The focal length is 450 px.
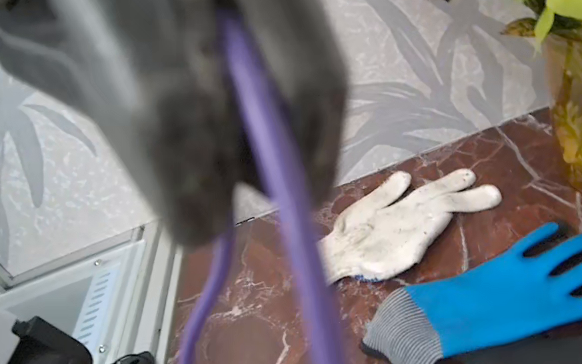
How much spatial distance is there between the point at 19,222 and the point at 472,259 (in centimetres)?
59.6

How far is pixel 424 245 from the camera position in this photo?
436 mm

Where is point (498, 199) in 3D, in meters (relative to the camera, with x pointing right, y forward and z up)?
(0.217, 0.455, -0.015)

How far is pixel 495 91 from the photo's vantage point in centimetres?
59.7

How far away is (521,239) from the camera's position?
41.6cm

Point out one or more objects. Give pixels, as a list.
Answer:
- thin purple cable (301, 283)

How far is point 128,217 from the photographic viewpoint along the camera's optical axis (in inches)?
26.59

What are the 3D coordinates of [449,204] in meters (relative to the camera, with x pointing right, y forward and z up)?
(0.167, 0.463, -0.021)

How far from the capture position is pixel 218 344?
474 mm

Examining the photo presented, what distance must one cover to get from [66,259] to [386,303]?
506mm

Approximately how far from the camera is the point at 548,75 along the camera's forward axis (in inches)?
15.49

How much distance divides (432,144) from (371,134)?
93 mm

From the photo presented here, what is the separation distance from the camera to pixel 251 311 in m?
0.49

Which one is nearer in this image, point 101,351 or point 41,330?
point 41,330

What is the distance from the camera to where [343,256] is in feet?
1.55

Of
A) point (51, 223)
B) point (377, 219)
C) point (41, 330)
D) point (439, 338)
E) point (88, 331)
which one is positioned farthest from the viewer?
point (51, 223)

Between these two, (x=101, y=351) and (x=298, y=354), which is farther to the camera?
(x=101, y=351)

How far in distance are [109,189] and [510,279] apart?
0.52 m
